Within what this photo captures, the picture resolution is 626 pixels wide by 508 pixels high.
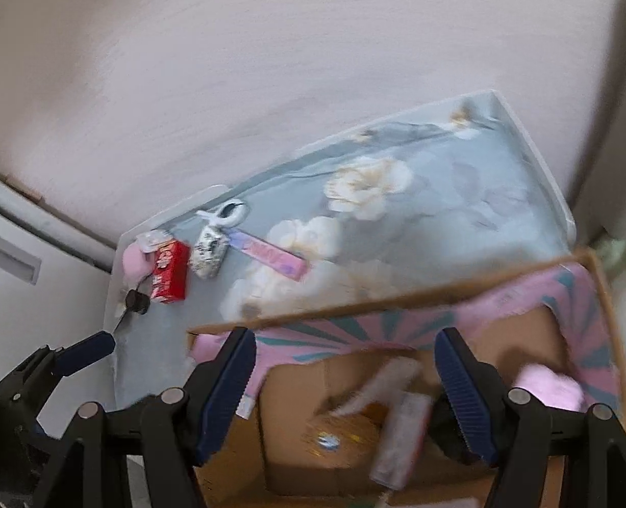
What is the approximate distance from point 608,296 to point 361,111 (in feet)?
0.938

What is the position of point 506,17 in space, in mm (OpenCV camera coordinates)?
(175, -225, 187)

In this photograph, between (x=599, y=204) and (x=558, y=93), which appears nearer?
(x=558, y=93)

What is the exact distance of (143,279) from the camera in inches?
19.14

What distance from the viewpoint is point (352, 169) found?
14.21 inches

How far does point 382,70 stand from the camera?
26.0 cm

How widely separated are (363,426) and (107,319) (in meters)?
0.463

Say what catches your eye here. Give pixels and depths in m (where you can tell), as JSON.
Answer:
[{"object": "white strip", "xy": [383, 384], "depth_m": 0.245}, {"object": "white clip", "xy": [228, 213], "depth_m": 0.434}, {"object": "pink plush", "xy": [549, 389]}, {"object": "brown toy", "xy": [332, 439]}, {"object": "clear pack", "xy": [402, 439]}, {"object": "floral worktop", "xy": [444, 216], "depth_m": 0.290}]

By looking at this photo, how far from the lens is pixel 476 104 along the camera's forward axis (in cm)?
28.5

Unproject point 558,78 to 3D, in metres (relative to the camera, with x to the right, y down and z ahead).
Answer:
(0.277, -0.204, 0.233)

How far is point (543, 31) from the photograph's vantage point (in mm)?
189

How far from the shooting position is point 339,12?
207 mm

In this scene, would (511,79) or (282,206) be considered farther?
(282,206)

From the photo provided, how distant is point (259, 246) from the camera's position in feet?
1.285

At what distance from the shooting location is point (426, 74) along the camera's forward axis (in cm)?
25.9

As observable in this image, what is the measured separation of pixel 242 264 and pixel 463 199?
275mm

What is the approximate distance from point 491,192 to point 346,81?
0.183m
